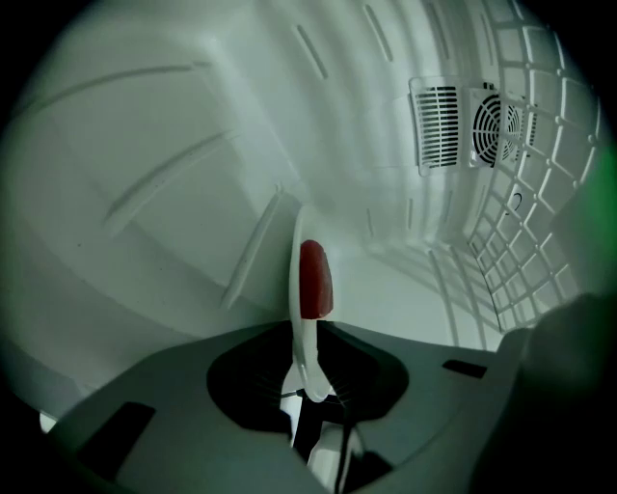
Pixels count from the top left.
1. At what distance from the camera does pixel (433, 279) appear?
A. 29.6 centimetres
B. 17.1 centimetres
B
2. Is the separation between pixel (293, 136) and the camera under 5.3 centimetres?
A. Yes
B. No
B
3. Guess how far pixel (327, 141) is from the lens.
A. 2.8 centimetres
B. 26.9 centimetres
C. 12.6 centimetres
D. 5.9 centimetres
C
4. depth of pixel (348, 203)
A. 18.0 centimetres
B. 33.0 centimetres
A
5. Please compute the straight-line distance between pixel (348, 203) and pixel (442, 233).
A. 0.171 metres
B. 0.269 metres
A
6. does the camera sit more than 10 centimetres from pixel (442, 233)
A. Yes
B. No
A
